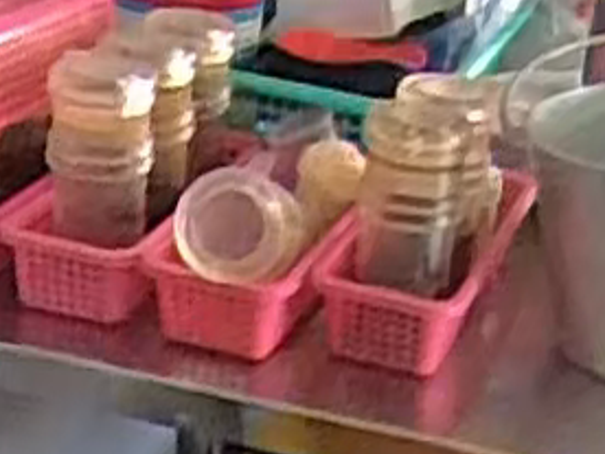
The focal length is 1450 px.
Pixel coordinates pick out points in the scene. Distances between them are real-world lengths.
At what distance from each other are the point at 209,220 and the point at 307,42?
0.306 meters

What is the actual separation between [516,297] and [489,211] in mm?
61

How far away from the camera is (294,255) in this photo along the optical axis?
0.801 m

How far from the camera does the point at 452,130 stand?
764mm

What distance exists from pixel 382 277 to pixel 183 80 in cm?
17.4

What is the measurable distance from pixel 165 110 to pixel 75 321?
132mm

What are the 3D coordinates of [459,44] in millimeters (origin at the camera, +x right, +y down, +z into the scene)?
(112, -130, 1031)

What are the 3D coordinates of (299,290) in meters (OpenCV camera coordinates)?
(-0.002, 0.034, 0.776)

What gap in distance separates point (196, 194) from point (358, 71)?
26.1 cm

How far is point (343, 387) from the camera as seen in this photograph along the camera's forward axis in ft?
2.638

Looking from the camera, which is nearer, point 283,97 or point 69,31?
point 69,31

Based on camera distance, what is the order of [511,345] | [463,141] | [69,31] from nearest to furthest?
1. [463,141]
2. [69,31]
3. [511,345]

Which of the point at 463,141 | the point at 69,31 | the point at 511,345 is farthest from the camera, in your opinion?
the point at 511,345

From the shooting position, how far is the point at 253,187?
0.754 meters

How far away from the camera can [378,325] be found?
2.580 ft

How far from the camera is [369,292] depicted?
0.779 metres

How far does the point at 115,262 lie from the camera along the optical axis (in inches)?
31.33

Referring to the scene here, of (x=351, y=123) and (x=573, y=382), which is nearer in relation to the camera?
(x=573, y=382)

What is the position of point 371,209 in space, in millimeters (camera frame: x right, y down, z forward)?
(37, -9, 768)

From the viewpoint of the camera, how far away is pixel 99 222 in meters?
0.842

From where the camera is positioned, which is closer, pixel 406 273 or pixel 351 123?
pixel 406 273

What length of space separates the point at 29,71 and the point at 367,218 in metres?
0.209

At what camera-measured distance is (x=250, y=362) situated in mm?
812
